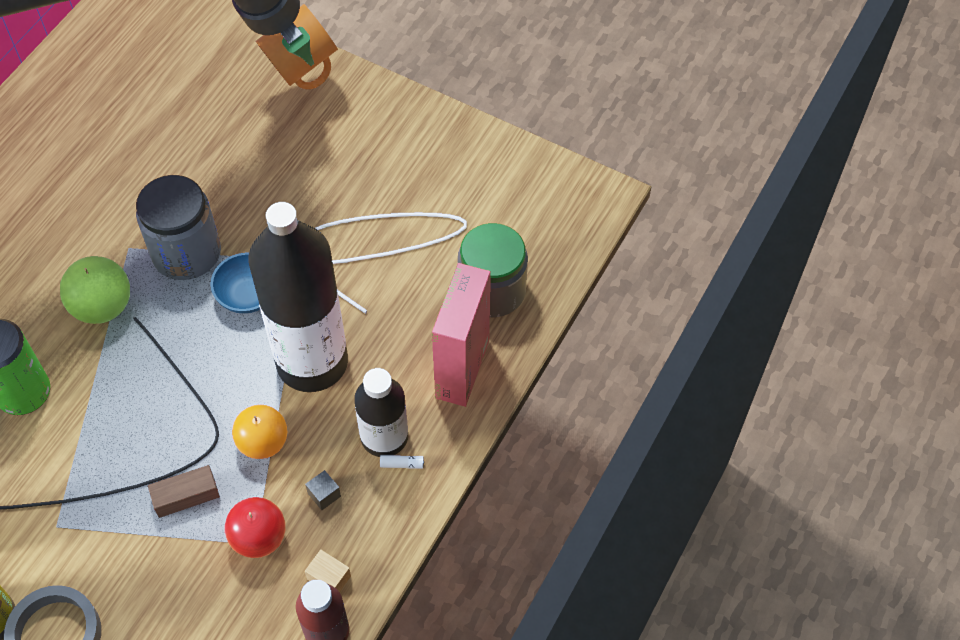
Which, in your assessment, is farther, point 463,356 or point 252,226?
point 252,226

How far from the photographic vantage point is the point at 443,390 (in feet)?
5.309

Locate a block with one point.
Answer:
(328,570)

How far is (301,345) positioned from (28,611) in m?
0.412

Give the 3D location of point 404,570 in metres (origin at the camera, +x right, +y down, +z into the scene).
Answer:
(-0.084, 0.280, 1.536)

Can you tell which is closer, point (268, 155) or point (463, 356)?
point (463, 356)

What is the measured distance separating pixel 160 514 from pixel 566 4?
164.5 cm

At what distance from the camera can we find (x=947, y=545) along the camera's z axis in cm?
225.5

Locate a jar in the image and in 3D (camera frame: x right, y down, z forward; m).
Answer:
(178,227), at (-0.357, -0.109, 1.628)

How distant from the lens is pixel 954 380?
7.900 feet

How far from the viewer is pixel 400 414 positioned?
5.036 ft

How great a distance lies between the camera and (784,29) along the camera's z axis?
9.224ft

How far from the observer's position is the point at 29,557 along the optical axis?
1542 millimetres

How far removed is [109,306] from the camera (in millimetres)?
1646

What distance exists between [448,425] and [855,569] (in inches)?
36.64

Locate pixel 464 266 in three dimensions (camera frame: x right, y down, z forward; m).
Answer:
(-0.017, -0.060, 1.547)

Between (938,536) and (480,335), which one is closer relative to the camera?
(480,335)

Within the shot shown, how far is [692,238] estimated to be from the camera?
255.4cm

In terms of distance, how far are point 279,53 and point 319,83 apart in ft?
0.318
